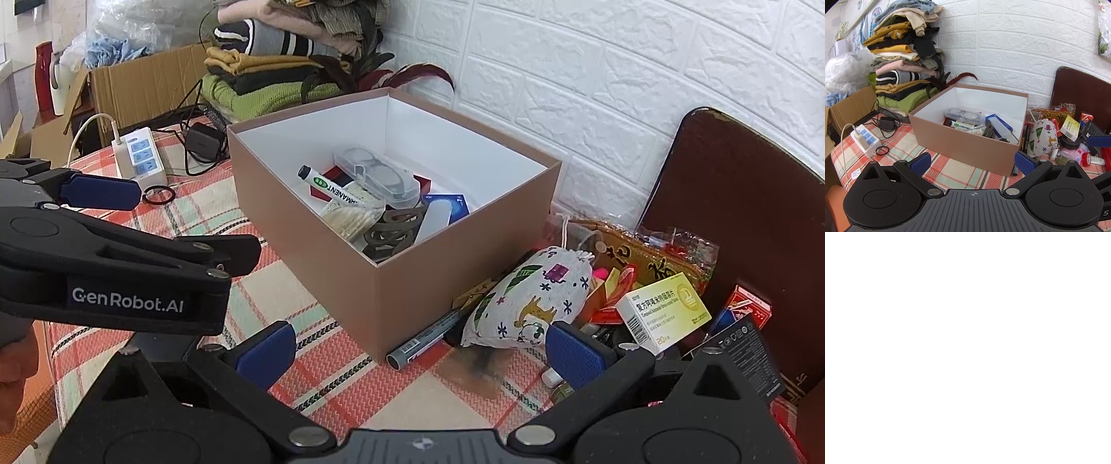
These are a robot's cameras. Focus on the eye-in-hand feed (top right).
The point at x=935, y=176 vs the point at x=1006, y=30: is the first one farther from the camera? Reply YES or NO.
NO
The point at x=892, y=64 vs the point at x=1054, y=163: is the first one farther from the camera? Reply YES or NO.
YES
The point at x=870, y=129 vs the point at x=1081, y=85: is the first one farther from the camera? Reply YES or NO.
YES
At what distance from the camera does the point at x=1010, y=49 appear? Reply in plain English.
Roughly 444 mm from the viewpoint.
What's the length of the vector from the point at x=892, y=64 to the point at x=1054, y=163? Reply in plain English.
My estimate is 667 mm.
